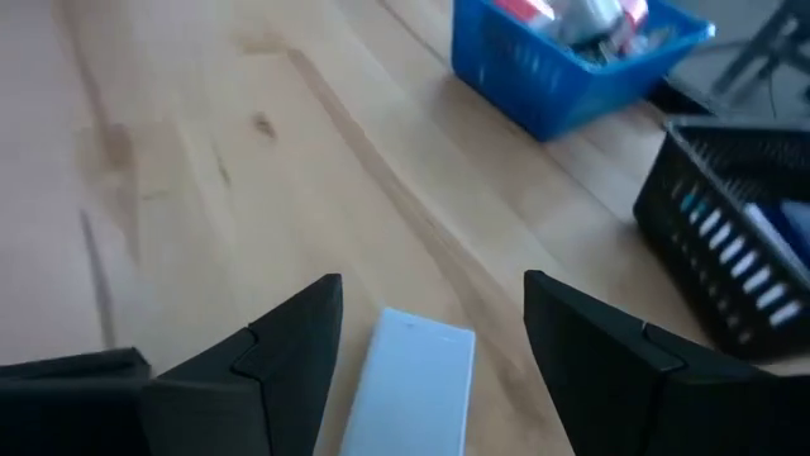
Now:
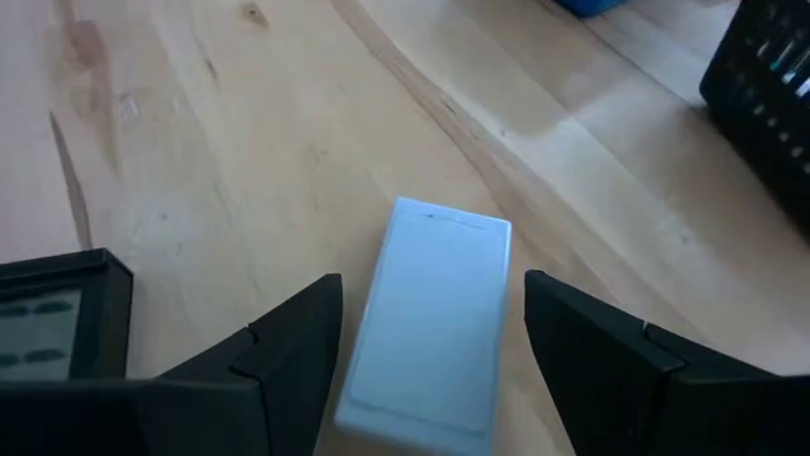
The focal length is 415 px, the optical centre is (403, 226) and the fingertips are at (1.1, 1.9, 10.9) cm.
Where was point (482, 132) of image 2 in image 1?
[455, 243]
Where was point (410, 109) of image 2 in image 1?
[394, 220]
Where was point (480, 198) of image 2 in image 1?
[451, 307]
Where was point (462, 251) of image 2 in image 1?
[435, 358]
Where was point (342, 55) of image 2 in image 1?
[338, 168]
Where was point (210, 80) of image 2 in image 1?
[224, 185]
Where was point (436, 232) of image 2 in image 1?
[414, 338]
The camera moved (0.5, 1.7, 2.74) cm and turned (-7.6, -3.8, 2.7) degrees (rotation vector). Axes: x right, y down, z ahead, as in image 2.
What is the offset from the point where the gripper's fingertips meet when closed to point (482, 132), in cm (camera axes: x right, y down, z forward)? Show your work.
In image 1: (455, 243)
Lens distortion: small
Without the rotation = (455, 243) rotated by (7.6, 3.8, -2.7) degrees = (483, 185)
Parallax in y = 185 - 132 = 53 px
Pixels from centre = 185 - 226 = -41 px
Depth = (focal length · move down - pixels from centre · move ahead) / parallax = (415 · 1.7 - (-41) · 2.74) / 53 = (705.5 - (-112.34)) / 53 = 817.84 / 53 = 15.4 cm
Right of the camera = (x - centre x) · depth / focal length = (482 - 403) · 15.4 / 415 = 2.9 cm
Down from the camera = (y - centre y) · depth / focal length = (132 - 226) · 15.4 / 415 = -3.5 cm
Offset = (right, down, depth) - fingertips = (2.9, -3.5, 15.4) - (1.1, 1.9, 10.9) = (1.8, -5.4, 4.5) cm
Would closing now pinch that exact spot? no
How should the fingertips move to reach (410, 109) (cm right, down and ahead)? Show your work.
In image 1: (394, 220)
Lens distortion: small
Without the rotation = (394, 220) rotated by (7.6, 3.8, -2.7) degrees = (420, 164)
Parallax in y = 164 - 109 = 55 px
Pixels from centre = 164 - 226 = -62 px
Depth = (focal length · move down - pixels from centre · move ahead) / parallax = (415 · 1.7 - (-62) · 2.74) / 55 = (705.5 - (-169.88)) / 55 = 875.38 / 55 = 15.9 cm
Right of the camera = (x - centre x) · depth / focal length = (410 - 403) · 15.9 / 415 = 0.3 cm
Down from the camera = (y - centre y) · depth / focal length = (109 - 226) · 15.9 / 415 = -4.5 cm
Offset = (right, down, depth) - fingertips = (0.3, -4.5, 15.9) - (1.1, 1.9, 10.9) = (-0.8, -6.4, 5.0) cm
Would closing now pinch that exact spot? no
